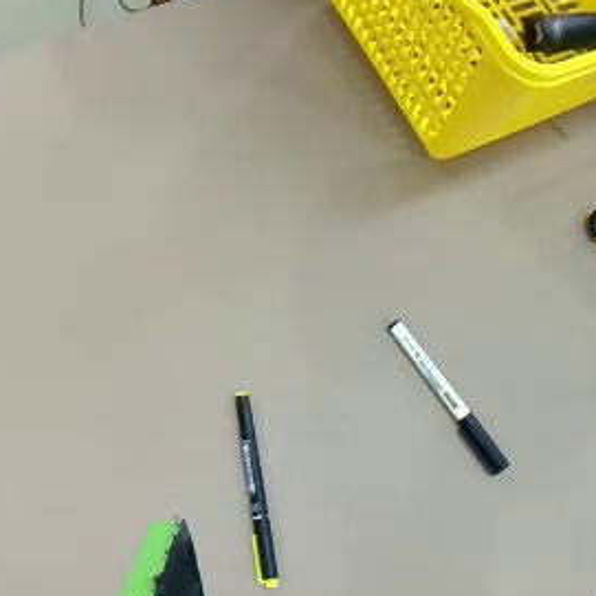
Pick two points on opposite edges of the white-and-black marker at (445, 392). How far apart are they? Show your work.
Real span ≈ 13.6 cm
Edges: (395, 321), (500, 470)
Span in pixels = sqrt((500 - 395)^2 + (470 - 321)^2) = 182 px
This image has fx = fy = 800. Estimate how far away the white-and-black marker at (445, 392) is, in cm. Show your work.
Distance = focal length * real span / span in pixels = 800 * 13.6 / 182 = 59.8 cm
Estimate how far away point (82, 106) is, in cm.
58.1
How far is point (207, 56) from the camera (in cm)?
62.6
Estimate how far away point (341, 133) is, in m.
0.638
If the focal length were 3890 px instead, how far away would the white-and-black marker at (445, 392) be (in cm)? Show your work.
Distance = focal length * real span / span in pixels = 3890 * 13.6 / 182 = 290.7 cm
